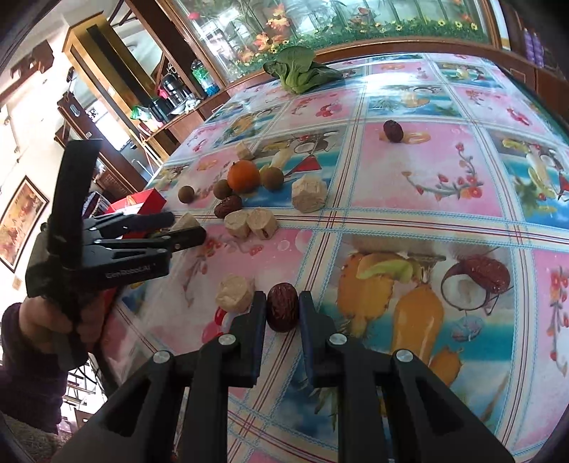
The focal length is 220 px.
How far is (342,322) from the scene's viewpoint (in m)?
0.111

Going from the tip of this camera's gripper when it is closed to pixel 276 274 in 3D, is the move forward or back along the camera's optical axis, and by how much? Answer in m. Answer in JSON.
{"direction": "forward", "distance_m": 0.019}

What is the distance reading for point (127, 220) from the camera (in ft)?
0.615

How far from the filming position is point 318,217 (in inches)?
6.40

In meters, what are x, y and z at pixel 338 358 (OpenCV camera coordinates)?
(0.020, 0.041, 0.067)

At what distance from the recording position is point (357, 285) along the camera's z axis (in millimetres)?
120

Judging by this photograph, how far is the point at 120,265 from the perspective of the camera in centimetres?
11.3

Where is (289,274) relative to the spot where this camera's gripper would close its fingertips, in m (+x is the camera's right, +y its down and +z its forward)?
(0.004, -0.014, 0.016)

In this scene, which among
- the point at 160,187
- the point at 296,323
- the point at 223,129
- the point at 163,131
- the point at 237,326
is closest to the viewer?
the point at 237,326

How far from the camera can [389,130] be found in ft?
0.551

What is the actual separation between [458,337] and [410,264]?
5.2cm

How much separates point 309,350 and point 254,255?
10.5 cm

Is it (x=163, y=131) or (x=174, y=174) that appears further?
(x=163, y=131)

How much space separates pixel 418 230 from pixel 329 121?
0.620 ft

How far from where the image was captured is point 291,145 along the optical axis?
242mm

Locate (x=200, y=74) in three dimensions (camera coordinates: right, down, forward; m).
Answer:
(-0.549, -1.118, 1.087)

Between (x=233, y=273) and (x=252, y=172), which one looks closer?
(x=233, y=273)

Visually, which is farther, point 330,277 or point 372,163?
point 372,163

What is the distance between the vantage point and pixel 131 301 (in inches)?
8.18

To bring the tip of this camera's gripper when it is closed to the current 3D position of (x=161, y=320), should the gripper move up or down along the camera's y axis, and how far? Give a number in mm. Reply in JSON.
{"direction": "down", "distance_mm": 36}

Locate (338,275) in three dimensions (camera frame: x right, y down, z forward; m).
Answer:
(0.034, 0.021, 0.129)

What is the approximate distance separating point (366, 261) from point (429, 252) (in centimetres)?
4.0

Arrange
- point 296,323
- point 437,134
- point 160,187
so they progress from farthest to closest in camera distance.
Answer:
point 160,187 → point 437,134 → point 296,323

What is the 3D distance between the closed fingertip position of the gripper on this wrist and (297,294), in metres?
0.009

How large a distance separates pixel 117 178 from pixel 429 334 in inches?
162.63

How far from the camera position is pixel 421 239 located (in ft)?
0.381

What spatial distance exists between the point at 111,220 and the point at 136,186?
147.04 inches
